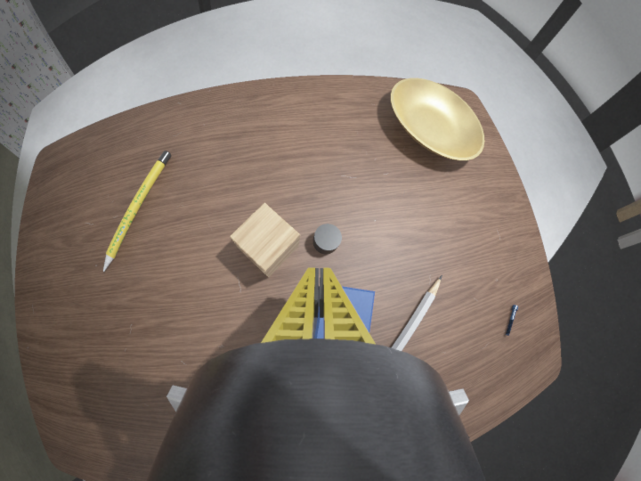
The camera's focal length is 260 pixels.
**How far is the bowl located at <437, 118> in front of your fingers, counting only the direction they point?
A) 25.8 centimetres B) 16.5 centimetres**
B

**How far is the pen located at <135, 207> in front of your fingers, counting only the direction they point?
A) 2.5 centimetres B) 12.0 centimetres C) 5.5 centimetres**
C

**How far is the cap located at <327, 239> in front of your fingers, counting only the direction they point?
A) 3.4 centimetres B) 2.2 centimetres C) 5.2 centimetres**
C

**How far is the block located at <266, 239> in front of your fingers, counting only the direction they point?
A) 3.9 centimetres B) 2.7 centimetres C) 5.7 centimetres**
B

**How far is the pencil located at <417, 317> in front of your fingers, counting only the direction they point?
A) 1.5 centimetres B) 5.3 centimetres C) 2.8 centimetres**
C

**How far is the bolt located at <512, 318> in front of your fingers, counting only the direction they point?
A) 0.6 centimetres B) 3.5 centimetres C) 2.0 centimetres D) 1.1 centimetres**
B

